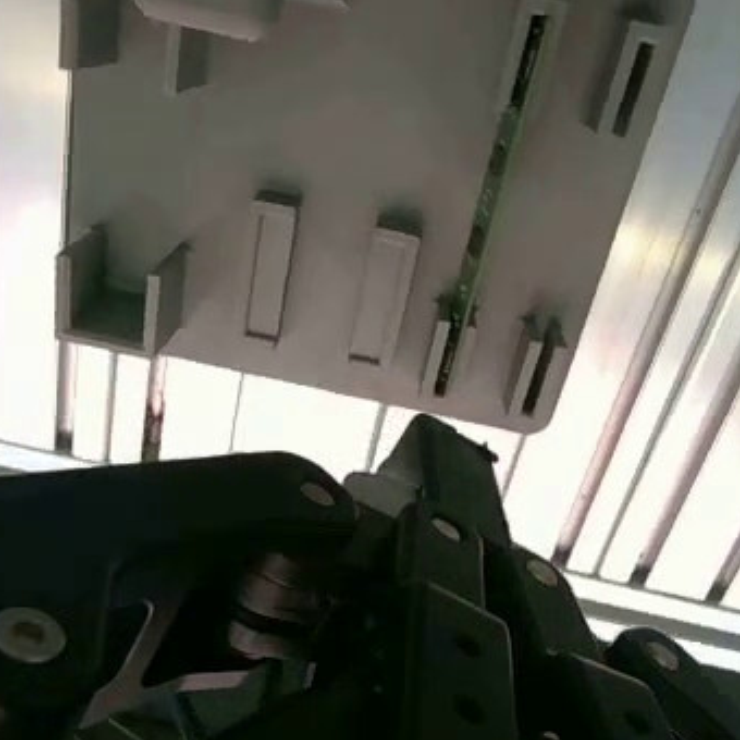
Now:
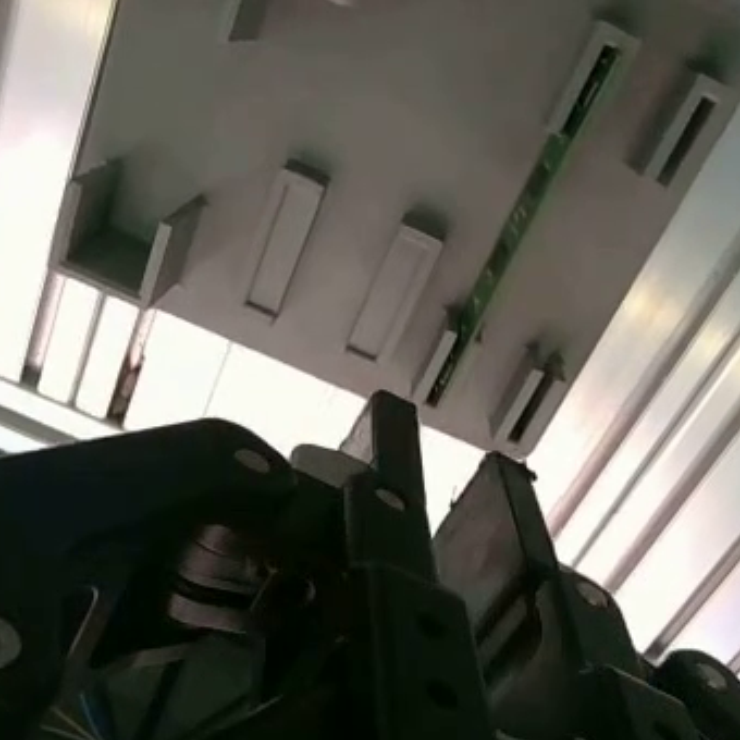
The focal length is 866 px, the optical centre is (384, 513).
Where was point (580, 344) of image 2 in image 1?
[575, 305]
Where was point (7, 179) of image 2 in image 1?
[6, 264]
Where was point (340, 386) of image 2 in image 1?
[351, 395]
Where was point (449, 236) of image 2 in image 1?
[424, 230]
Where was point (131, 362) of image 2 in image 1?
[154, 410]
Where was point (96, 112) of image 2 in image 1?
[73, 184]
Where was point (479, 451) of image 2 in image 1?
[496, 431]
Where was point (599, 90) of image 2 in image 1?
[537, 59]
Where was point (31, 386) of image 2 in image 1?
[66, 451]
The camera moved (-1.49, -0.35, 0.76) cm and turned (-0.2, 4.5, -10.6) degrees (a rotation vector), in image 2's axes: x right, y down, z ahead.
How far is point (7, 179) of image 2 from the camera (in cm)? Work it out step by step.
In image 1: (6, 264)
Lens distortion: small
Corrected for the turn = (6, 264) rotated by (0.2, -4.5, 10.6) degrees = (-23, 177)
Shift in x = -23 - 7 = -30 px
Pixels from centre = -23 - 384 = -407 px
Depth = (focal length × move right - pixels from centre × move ahead) / shift = (866 × (-1.49) - (-407) × 0.76) / (-30) = (-1290.34 - (-309.32)) / (-30) = -981.02 / (-30) = 32.7 cm
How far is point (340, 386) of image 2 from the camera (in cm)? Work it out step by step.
In image 1: (351, 395)
Lens distortion: small
Corrected for the turn = (351, 395) rotated by (0.2, -4.5, 10.6) degrees = (306, 381)
Shift in x = 306 - 340 = -34 px
Pixels from centre = 306 - 384 = -78 px
Depth = (focal length × move right - pixels from centre × move ahead) / shift = (866 × (-1.49) - (-78) × 0.76) / (-34) = (-1290.34 - (-59.28)) / (-34) = -1231.06 / (-34) = 36.2 cm
